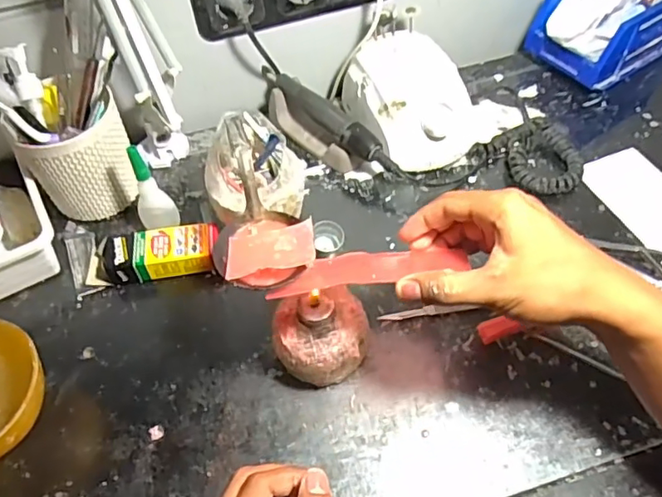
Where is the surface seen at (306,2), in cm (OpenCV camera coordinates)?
(-2.5, -25.2, 57.9)

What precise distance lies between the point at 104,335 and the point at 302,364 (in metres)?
0.188

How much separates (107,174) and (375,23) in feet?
0.997

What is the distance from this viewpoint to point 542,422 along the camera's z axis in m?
0.429

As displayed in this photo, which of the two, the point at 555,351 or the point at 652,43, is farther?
the point at 652,43

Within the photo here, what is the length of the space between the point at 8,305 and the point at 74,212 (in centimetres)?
10.3

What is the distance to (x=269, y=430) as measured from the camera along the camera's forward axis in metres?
0.434

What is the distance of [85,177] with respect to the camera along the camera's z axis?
512 millimetres

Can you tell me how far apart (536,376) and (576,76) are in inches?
13.98

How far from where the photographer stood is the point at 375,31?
1.939 feet

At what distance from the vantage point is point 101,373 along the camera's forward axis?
0.467 m

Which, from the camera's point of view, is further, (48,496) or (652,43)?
(652,43)

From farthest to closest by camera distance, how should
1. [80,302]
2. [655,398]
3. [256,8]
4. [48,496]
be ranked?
[256,8] → [80,302] → [48,496] → [655,398]

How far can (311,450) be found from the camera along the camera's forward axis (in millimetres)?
424

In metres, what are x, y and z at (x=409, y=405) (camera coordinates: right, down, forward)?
(0.061, 0.122, 0.440)

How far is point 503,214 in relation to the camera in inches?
14.35

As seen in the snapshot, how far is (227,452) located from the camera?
0.425 meters

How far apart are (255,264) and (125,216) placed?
0.230 metres

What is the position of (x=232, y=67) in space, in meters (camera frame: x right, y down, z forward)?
(-0.106, -0.195, 0.609)

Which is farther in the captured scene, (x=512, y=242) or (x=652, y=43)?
(x=652, y=43)

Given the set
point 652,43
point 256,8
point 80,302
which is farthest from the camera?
point 652,43

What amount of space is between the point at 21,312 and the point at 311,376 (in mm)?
275

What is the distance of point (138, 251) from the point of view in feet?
1.650
